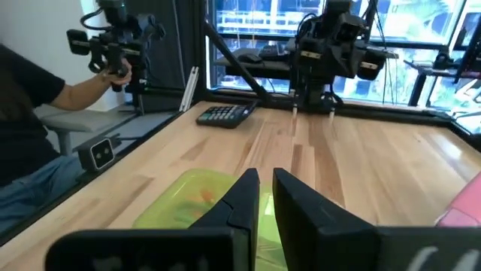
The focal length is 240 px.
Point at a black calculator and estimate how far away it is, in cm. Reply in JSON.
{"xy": [224, 117], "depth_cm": 61.8}
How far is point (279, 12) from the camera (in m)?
3.166
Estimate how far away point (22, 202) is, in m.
0.553
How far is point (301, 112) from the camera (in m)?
0.743
